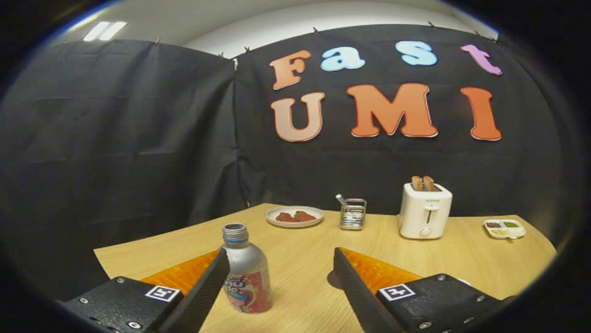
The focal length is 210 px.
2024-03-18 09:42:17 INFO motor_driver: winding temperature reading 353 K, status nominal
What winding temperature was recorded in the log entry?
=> 353 K
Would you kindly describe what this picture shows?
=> A two-fingered gripper is positioned near a metallic bottle on a wooden table that also holds a plate of food, a small wire holder, a toaster and a small divided tray, with a dark curtain bearing colourful letters behind it.
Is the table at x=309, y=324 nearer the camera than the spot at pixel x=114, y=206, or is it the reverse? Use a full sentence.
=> Looking at the table at x=309, y=324 and the spot at pixel x=114, y=206, the camera sits closer to the table at x=309, y=324.
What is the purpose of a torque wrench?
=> A torque wrench is used to tighten a fastener to a specified torque.
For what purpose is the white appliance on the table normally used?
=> Toasting bread
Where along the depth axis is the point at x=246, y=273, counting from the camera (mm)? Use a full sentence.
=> The image puts the point at x=246, y=273 at a depth of 222 mm.
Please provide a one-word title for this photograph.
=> Tabletop
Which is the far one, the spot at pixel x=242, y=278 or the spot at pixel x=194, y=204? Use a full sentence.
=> In terms of distance to the camera, between the spot at pixel x=242, y=278 and the spot at pixel x=194, y=204 the larger belongs to the spot at pixel x=194, y=204.
